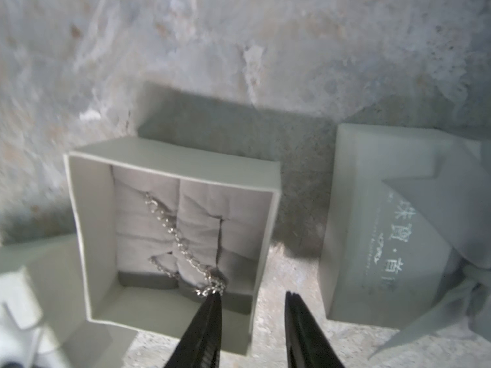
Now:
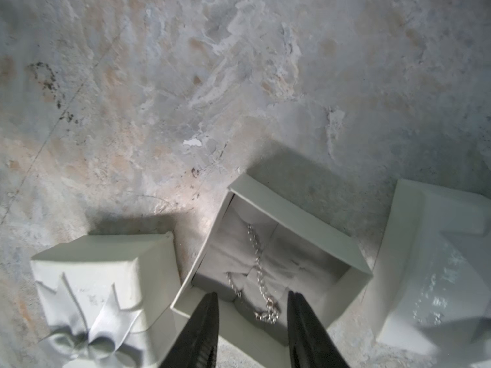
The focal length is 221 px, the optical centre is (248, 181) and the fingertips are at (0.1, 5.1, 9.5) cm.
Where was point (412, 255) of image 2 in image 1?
[353, 214]
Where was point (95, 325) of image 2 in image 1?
out of view
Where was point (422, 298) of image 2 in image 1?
[370, 263]
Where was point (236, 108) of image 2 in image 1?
[131, 62]
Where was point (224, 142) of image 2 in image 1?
[127, 110]
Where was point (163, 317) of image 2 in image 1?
[83, 330]
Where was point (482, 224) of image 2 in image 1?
[431, 162]
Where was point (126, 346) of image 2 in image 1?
out of view
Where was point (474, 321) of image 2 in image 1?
[435, 280]
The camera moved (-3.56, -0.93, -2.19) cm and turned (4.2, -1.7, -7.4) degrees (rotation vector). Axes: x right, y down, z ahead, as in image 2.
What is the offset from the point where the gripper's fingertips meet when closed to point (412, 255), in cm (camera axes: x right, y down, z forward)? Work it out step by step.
Same point in image 1: (353, 214)
Lens distortion: small
Without the rotation = (353, 214) rotated by (-4.2, 1.7, 7.4) degrees = (357, 246)
Disparity in x = 357 − 412 = -55 px
Pixels from centre = 357 − 248 = 109 px
Depth = (focal length × move right − pixels from centre × move ahead) / disparity = (221 × (-3.56) − 109 × (-2.19)) / (-55) = (-786.76 − (-238.71)) / (-55) = -548.05 / (-55) = 10.0 cm
Right of the camera = (x − centre x) × depth / focal length = (412 − 248) × 10.0 / 221 = 7.4 cm
Down from the camera = (y − centre y) × depth / focal length = (255 − 181) × 10.0 / 221 = 3.3 cm
From the fingertips = (right, down, depth) − fingertips = (7.4, 3.3, 10.0) − (0.1, 5.1, 9.5) = (7.3, -1.8, 0.5) cm
Is that point where the fingertips would close? no
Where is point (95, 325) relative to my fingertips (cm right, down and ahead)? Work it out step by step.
Same point in image 1: out of view, so can't triangulate
Estimated depth ≈ 11.9 cm
Right of the camera ≈ -8.3 cm
Down from the camera ≈ 7.3 cm
From the fingertips = (right, down, depth) − fingertips = (-8.3, 7.3, 11.9) − (0.1, 5.1, 9.5) = (-8.4, 2.2, 2.4) cm
Is that point where the fingertips would close? no
